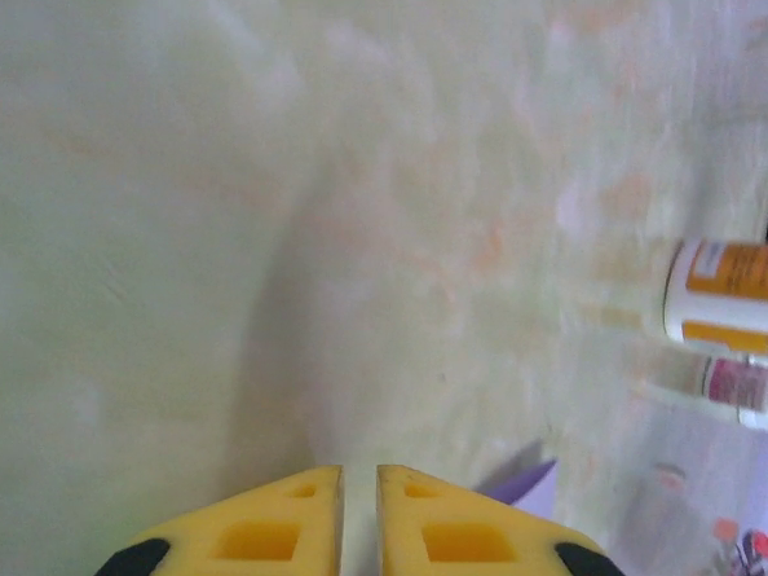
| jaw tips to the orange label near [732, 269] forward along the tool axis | 0.13 m |
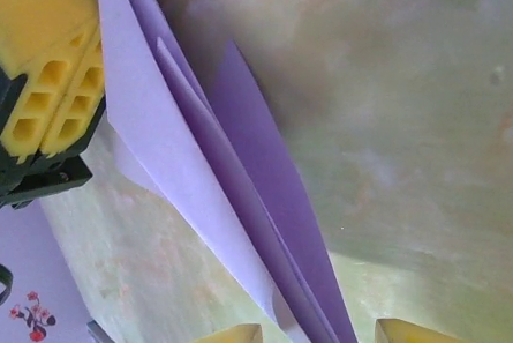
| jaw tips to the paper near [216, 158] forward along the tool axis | 0.03 m |
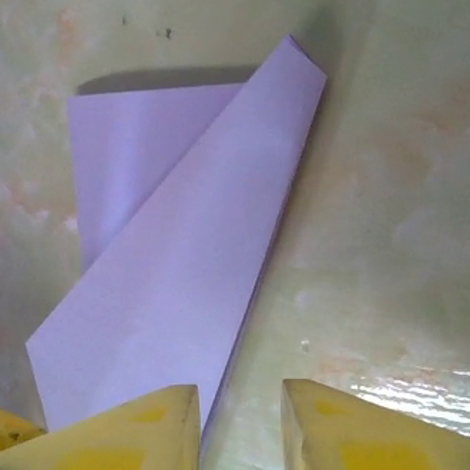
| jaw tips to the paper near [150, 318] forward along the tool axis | 0.06 m |
